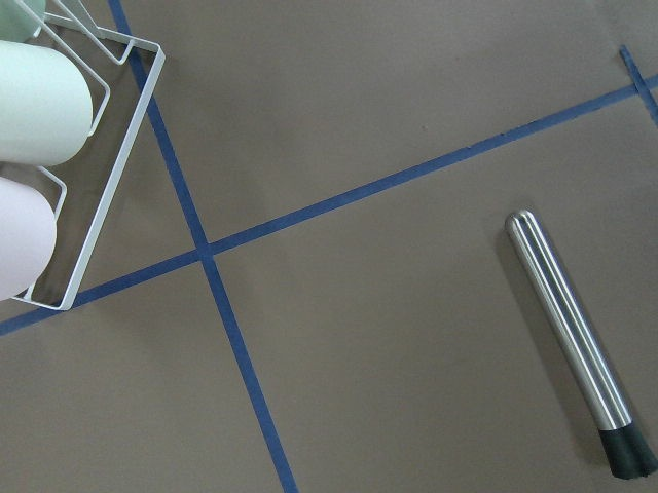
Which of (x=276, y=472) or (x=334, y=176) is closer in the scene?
(x=276, y=472)

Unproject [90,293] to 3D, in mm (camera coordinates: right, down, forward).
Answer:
(-185, 34, 371)

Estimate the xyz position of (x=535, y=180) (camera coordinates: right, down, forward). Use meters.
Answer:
(0.171, -0.057, 0.397)

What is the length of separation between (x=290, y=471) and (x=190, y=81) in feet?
1.057

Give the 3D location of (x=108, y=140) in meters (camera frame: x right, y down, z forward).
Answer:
(-0.180, -0.089, 0.390)

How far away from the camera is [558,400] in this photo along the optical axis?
0.368 m

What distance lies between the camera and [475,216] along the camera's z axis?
39.1 cm

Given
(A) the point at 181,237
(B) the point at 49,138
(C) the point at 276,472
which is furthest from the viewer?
(A) the point at 181,237

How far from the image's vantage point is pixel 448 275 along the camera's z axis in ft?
1.252

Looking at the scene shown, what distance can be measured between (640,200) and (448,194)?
0.161m

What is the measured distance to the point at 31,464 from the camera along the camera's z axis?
1.141ft

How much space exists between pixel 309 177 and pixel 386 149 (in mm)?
68

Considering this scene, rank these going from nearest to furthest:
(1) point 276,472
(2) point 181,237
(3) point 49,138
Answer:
1. (3) point 49,138
2. (1) point 276,472
3. (2) point 181,237

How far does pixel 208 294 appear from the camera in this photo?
0.373 metres

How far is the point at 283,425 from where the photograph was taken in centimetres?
35.8

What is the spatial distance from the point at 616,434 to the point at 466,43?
33.5 cm

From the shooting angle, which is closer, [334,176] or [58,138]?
[58,138]

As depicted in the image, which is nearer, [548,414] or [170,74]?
[548,414]

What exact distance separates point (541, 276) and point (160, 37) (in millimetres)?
371

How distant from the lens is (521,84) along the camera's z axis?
412 millimetres

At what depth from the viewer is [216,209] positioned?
1.263 ft

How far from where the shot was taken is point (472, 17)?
0.421 meters

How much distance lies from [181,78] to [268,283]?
0.190 meters
